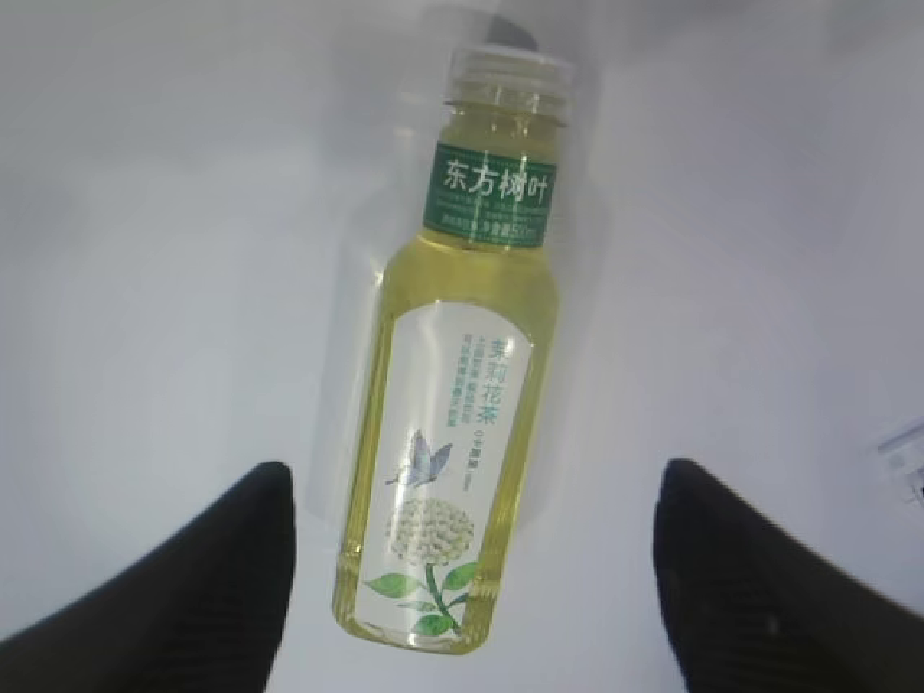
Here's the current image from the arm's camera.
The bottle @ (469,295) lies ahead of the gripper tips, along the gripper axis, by 10.4 cm.
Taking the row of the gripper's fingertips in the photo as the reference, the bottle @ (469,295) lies above it.
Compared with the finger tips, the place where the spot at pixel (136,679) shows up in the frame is lower.
